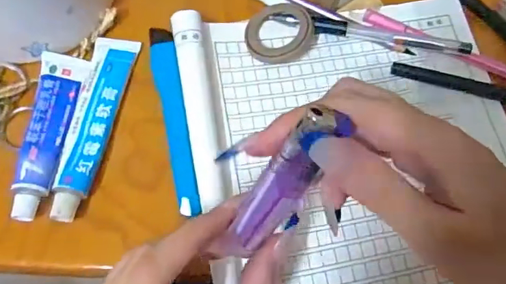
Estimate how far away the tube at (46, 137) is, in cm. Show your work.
Opposite edges: (67, 55), (28, 222)
Actual size: about 10.1 cm
Size in pixels = sqrt((67 - 28)^2 + (222 - 55)^2) = 171 px
Focal length: about 470 px
Distance from the camera = focal length * actual size / size in pixels = 470 * 10.1 / 171 = 27.8 cm
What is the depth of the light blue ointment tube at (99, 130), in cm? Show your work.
Opposite edges: (119, 39), (59, 222)
Actual size: about 11.4 cm
Size in pixels = sqrt((119 - 59)^2 + (222 - 39)^2) = 193 px
Distance from the camera = focal length * actual size / size in pixels = 470 * 11.4 / 193 = 27.8 cm
